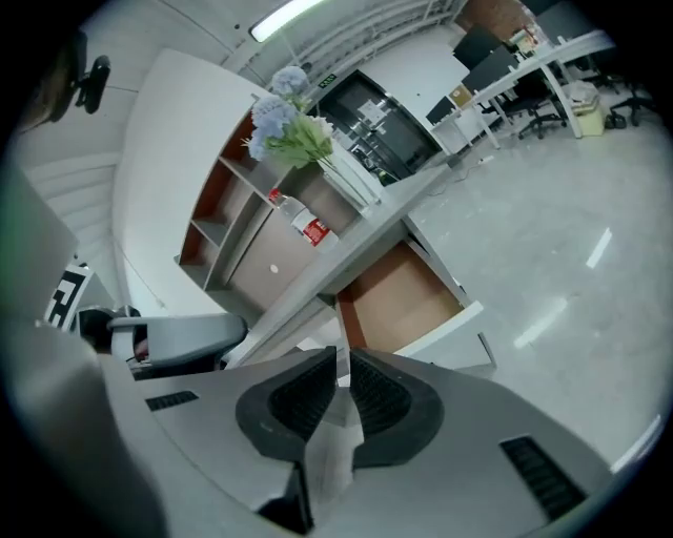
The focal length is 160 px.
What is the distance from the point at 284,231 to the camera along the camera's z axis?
2.213 feet

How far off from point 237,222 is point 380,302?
0.600 metres

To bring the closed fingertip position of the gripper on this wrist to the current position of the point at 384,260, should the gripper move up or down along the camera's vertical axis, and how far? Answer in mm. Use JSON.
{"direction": "up", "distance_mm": 76}

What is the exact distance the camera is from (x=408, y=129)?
7.729ft

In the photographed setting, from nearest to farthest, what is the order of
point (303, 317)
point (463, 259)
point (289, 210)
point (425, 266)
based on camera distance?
point (425, 266)
point (303, 317)
point (289, 210)
point (463, 259)

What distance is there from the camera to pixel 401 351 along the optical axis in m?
0.164

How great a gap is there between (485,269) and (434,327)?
88.0 centimetres

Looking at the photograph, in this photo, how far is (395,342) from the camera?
24.4cm

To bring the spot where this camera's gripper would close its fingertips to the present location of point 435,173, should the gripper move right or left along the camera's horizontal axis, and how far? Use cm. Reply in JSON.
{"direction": "right", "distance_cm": 13.3}

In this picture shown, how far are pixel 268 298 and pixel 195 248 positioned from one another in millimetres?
509

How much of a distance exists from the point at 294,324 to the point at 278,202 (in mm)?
309

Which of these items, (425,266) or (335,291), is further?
(335,291)

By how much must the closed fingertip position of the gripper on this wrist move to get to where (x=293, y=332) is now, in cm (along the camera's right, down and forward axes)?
(-9.7, 9.1, 23.8)

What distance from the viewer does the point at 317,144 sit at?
9.46 inches

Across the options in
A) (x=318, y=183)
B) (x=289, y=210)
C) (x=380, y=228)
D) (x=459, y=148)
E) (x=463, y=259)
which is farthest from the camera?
(x=459, y=148)

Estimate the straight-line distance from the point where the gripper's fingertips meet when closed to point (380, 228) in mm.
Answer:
154

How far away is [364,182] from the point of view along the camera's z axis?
314mm

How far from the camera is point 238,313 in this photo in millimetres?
765

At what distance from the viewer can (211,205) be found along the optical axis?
0.605 metres

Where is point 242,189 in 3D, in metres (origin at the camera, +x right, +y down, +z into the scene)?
(-0.438, -0.365, 0.609)

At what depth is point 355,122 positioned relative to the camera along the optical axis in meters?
2.423

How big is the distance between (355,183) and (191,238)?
0.833 metres

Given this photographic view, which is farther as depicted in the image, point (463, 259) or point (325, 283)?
point (463, 259)

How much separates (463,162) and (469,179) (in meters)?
0.904

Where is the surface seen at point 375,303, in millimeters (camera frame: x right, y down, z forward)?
(75, 67, 315)

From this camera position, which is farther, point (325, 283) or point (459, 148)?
point (459, 148)

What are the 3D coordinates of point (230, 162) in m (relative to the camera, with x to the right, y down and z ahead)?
(-0.416, -0.416, 0.471)
